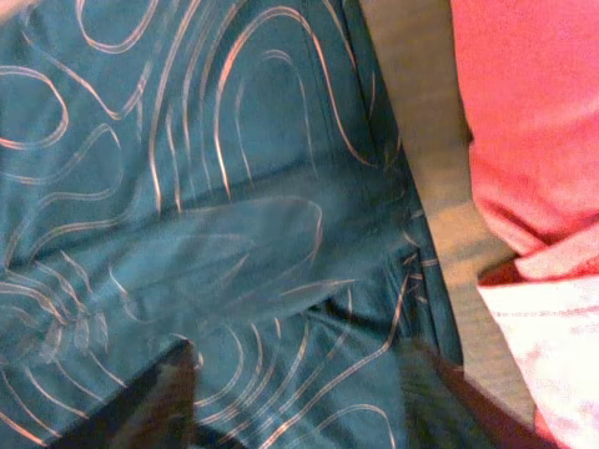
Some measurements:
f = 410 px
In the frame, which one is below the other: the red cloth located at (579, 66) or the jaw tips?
The jaw tips appear below the red cloth located at (579, 66) in the frame.
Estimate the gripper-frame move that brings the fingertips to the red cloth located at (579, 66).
It's 0.107 meters to the right, 0.062 meters up and 0.091 meters forward.
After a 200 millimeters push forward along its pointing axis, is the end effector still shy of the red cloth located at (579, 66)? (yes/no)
No.
